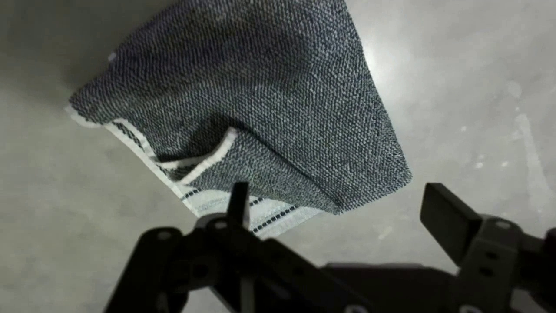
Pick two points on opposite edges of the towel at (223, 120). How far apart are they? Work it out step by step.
Physical span ≈ 23.4 cm
Opposite edges: (136, 154), (367, 66)
Span in pixels = √((367 - 136)² + (154 - 66)²) = 247 px
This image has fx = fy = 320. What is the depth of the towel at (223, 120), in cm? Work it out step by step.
Depth = focal length · physical span / span in pixels = 320 · 23.4 / 247 = 30.3 cm
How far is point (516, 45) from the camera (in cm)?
30.1
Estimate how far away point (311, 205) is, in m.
0.32
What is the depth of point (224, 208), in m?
0.36
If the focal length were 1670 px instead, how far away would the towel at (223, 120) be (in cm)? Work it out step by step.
Depth = focal length · physical span / span in pixels = 1670 · 23.4 / 247 = 158.2 cm
